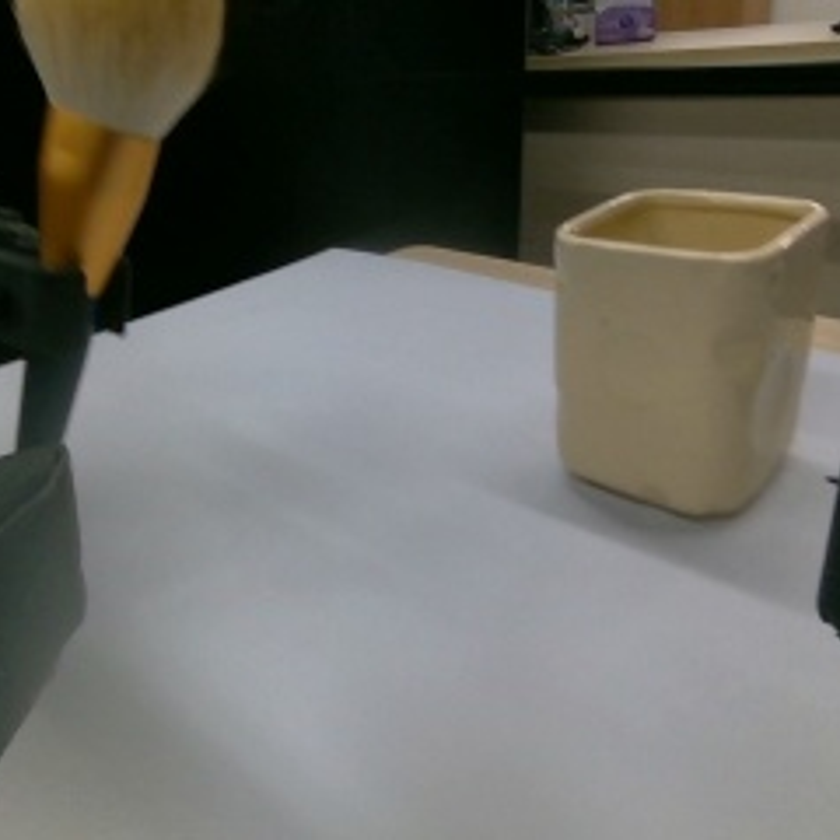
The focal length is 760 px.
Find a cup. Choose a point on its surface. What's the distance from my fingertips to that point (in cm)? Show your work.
Where the fingertips would meet: pixel (440, 462), depth: about 11.2 cm
Cup: pixel (687, 344), depth: about 26.1 cm
Forward = object depth - fingertip depth = 26.1 - 11.2 = 14.9 cm
Right of the fingertips: about 9.7 cm
Down from the fingertips: about -3.2 cm
Straight-line distance = sqrt(forward^2 + right^2 + down^2) = sqrt(14.9^2 + 9.7^2 + (-3.2)^2) = 18.1 cm
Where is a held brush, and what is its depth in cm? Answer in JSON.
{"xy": [99, 124], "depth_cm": 18.4}
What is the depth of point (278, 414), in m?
0.421
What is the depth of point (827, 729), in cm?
21.2
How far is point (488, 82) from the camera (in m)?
1.318
